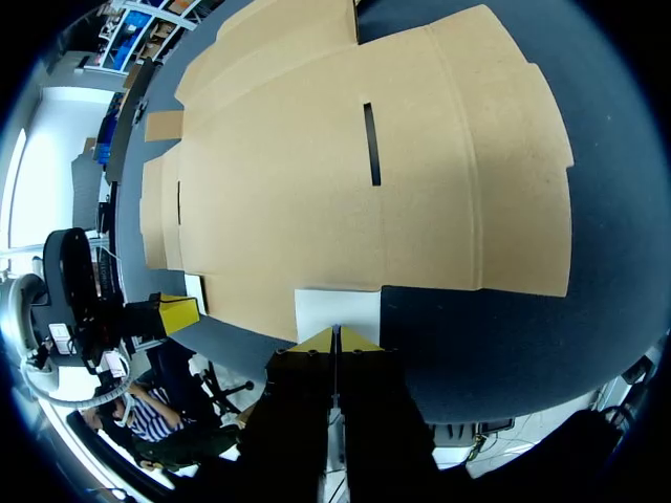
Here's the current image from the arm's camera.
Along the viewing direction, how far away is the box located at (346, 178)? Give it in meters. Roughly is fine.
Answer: Estimated at 0.10 m.
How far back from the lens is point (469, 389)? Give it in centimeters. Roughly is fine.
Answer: I'd say 8 cm.
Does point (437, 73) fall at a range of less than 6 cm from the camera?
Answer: No
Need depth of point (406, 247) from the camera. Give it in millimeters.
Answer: Close to 94 mm.
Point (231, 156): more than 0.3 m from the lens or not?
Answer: No
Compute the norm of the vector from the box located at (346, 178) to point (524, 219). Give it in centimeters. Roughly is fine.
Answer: Around 9 cm, point to point.
